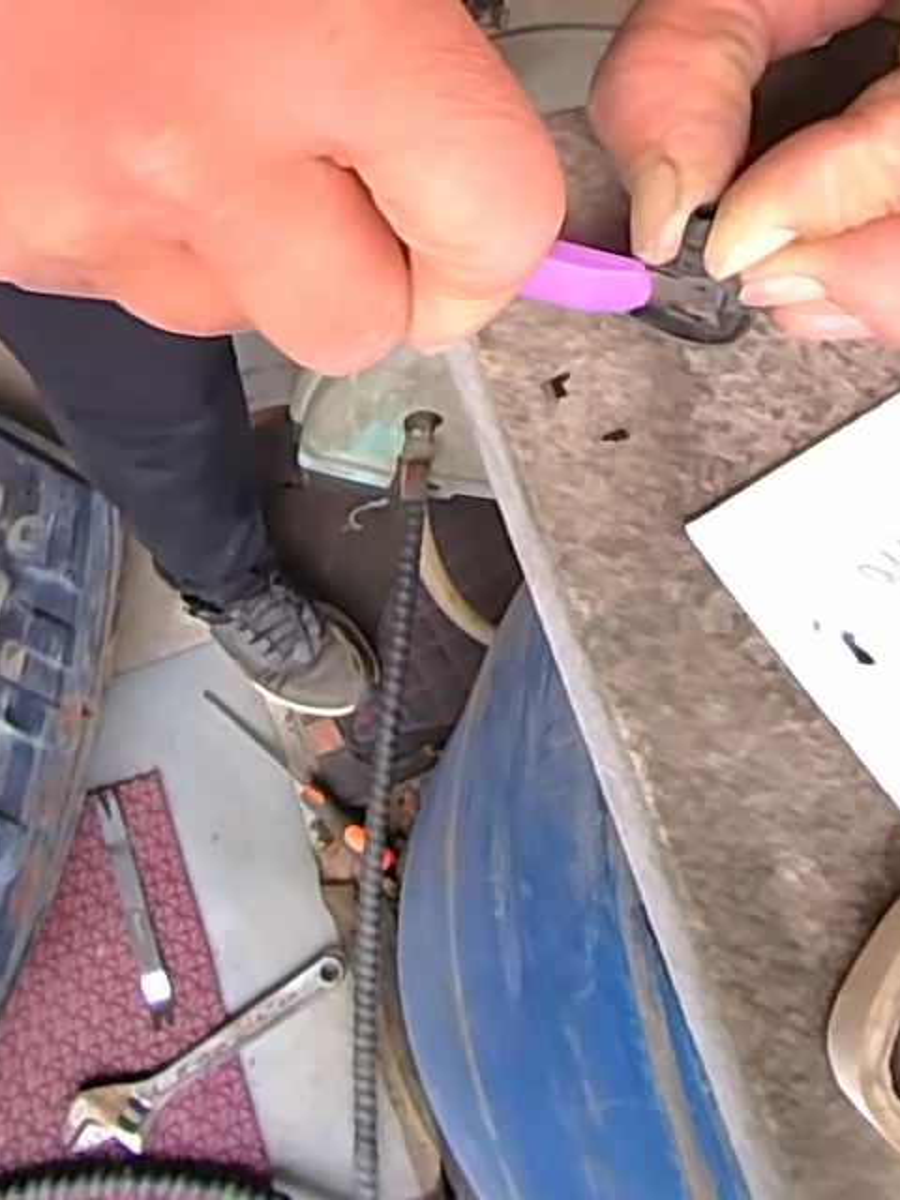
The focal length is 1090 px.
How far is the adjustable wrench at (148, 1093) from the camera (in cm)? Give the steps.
Edges: (67, 1139), (344, 978)
Real span parallel to the image plane: about 29.8 cm
Apparent span = sqrt((344 - 67)^2 + (1139 - 978)^2) = 320 px
Depth = focal length * real span / apparent span = 1090 * 29.8 / 320 = 101.5 cm
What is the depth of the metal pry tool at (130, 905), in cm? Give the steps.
Edges: (99, 788), (165, 1022)
Real span parallel to the image plane: about 23.8 cm
Apparent span = sqrt((165 - 99)^2 + (1022 - 788)^2) = 243 px
Depth = focal length * real span / apparent span = 1090 * 23.8 / 243 = 106.8 cm
